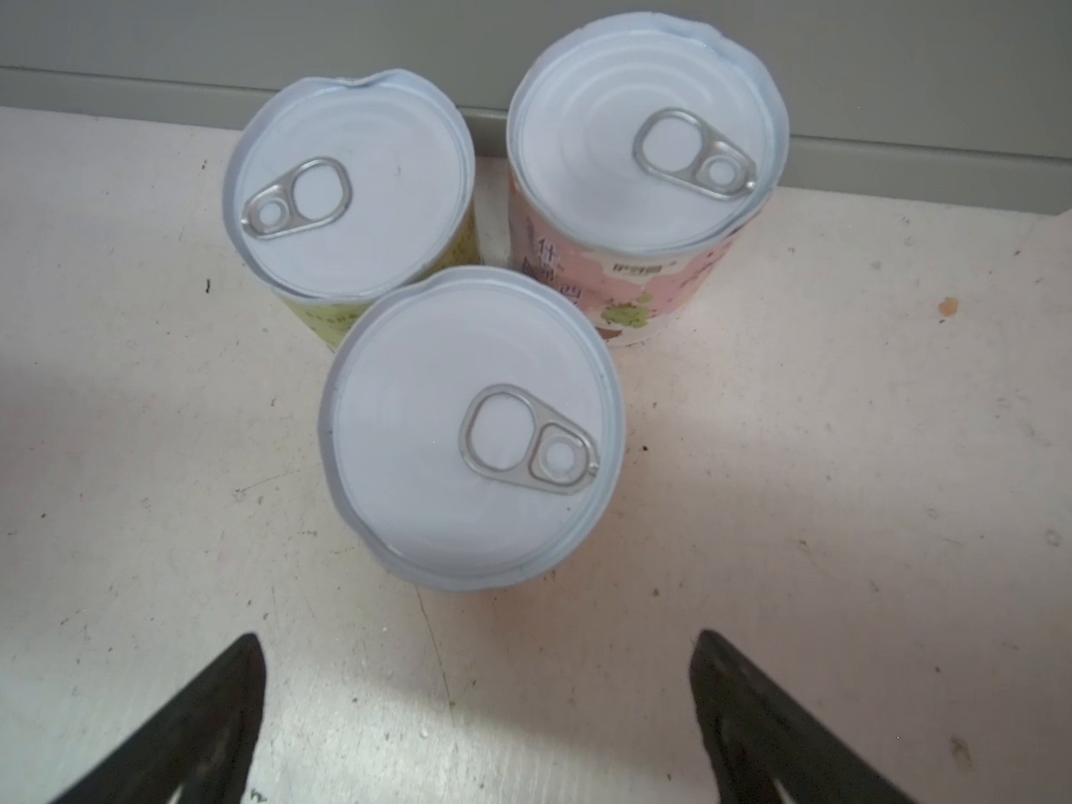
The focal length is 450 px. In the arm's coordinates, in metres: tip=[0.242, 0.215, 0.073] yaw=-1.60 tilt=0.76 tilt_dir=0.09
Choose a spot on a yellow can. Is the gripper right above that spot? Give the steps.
Yellow can: pixel (471, 431)
Where the gripper would land: (488, 613)
Gap right in the picture ≈ 0.001 m
Gap up in the picture ≈ 0.046 m
Picture right, in the arm's axes = (cos(yaw), sin(yaw)) = (cos(-1.60), sin(-1.60)) = (-0.029, -1.000)
Picture up, in the arm's axes = (-sin(yaw), cos(yaw)) = (1.000, -0.029)
Move = gap right · picture right + gap up · picture up = 0.001 · (-0.029, -1.000) + 0.046 · (1.000, -0.029) = (0.046, -0.002) m
Target = tip + move = (0.242, 0.215) + (0.046, -0.002) = (0.288, 0.213) m
Distance to move = √(0.046² + (-0.002)²) = 0.046 m
Lined up (within 0.02 m)? 0.046 ≥ 0.02, so no
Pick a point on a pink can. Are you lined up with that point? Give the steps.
Pink can: pixel (646, 133)
Where the gripper would land: (488, 613)
Gap right in the picture ≈ 0.051 m
Gap up in the picture ≈ 0.123 m
Picture right, in the arm's axes = (cos(yaw), sin(yaw)) = (cos(-1.60), sin(-1.60)) = (-0.029, -1.000)
Picture up, in the arm's axes = (-sin(yaw), cos(yaw)) = (1.000, -0.029)
Move = gap right · picture right + gap up · picture up = 0.051 · (-0.029, -1.000) + 0.123 · (1.000, -0.029) = (0.122, -0.055) m
Target = tip + move = (0.242, 0.215) + (0.122, -0.055) = (0.364, 0.160) m
Distance to move = √(0.122² + (-0.055)²) = 0.134 m
Lined up (within 0.02 m)? 0.134 ≥ 0.02, so no
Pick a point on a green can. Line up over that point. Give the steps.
Green can: pixel (348, 187)
Where the gripper would land: (488, 613)
Gap right in the picture ≈ -0.033 m
Gap up in the picture ≈ 0.113 m
Picture right, in the arm's axes = (cos(yaw), sin(yaw)) = (cos(-1.60), sin(-1.60)) = (-0.029, -1.000)
Picture up, in the arm's axes = (-sin(yaw), cos(yaw)) = (1.000, -0.029)
Move = gap right · picture right + gap up · picture up = -0.033 · (-0.029, -1.000) + 0.113 · (1.000, -0.029) = (0.114, 0.030) m
Target = tip + move = (0.242, 0.215) + (0.114, 0.030) = (0.356, 0.245) m
Distance to move = √(0.114² + 0.030²) = 0.118 m
Lined up before moving (within 0.02 m)? 0.118 ≥ 0.02, so no
